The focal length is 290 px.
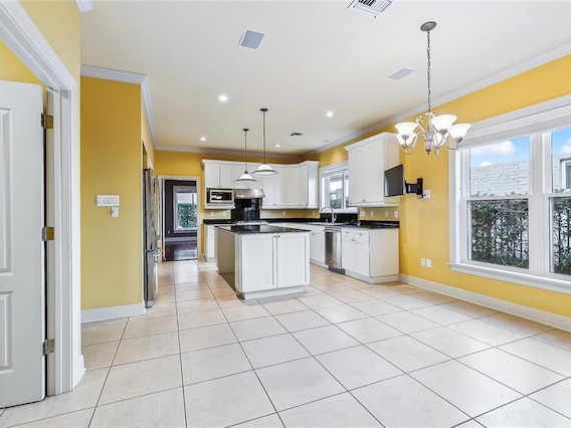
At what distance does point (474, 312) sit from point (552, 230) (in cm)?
120

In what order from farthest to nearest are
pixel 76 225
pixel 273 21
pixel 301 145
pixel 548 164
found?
pixel 301 145 > pixel 548 164 > pixel 273 21 > pixel 76 225

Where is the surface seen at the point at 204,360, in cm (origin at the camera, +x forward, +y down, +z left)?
(238, 118, 65)

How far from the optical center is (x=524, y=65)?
3120mm

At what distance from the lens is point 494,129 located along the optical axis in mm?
3443

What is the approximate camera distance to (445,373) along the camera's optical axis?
7.00 ft

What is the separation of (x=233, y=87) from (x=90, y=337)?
3191mm

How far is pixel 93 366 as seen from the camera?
90.6 inches

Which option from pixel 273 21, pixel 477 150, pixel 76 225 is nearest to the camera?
pixel 76 225

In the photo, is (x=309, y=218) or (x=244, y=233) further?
(x=309, y=218)

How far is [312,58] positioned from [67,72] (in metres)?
2.15

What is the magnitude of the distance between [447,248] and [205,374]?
138 inches

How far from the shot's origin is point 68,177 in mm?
1940

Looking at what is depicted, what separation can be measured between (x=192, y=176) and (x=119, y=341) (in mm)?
5072

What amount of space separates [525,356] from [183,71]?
426 centimetres

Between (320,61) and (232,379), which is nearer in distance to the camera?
(232,379)

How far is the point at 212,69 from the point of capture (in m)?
3.27

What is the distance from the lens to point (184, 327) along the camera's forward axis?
10.1 ft

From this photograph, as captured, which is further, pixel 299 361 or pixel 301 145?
pixel 301 145

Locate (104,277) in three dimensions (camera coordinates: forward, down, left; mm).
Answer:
(3292, 711, 2021)

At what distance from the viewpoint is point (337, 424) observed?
1.64m

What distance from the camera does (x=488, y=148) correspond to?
12.1 ft

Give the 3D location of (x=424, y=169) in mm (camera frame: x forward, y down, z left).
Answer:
(4399, -676, -2103)
